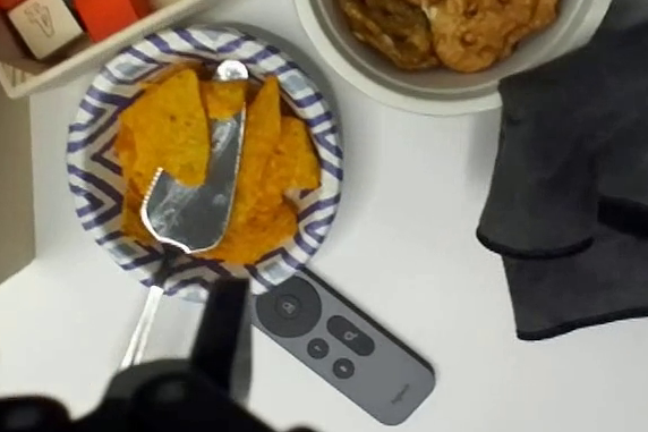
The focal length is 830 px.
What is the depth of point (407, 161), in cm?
46.5
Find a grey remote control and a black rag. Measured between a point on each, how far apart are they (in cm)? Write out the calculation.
Grey remote control: pixel (344, 350), depth ≈ 49.3 cm
Black rag: pixel (646, 176), depth ≈ 44.1 cm
Offset in the image plane ≈ 18.8 cm
Depth offset = 49.3 - 44.1 = 5.2 cm
Total distance = √(offset in the image plane² + depth offset²) = √(18.8² + 5.2²) = 19.5 cm
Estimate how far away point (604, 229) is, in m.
0.46
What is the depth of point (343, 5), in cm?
41.4
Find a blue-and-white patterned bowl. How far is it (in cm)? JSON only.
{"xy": [93, 154], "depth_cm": 45.7}
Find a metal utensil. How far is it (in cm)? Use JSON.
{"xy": [205, 211], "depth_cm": 46.0}
